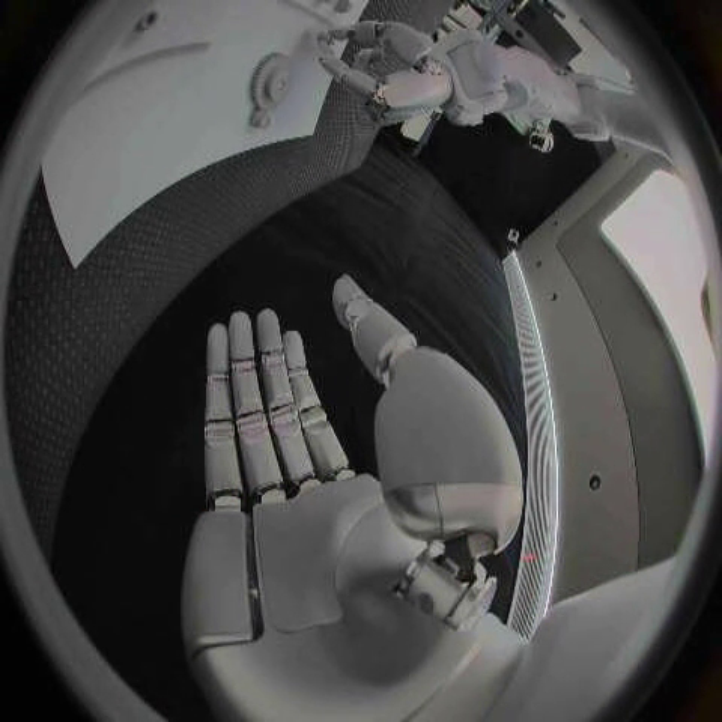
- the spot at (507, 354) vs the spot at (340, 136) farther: The spot at (507, 354).
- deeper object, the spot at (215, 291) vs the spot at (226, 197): The spot at (215, 291).
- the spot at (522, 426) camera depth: 124 centimetres.
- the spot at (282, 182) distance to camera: 31 centimetres.
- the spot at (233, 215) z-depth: 24 centimetres.
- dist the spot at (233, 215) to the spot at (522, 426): 191 centimetres.
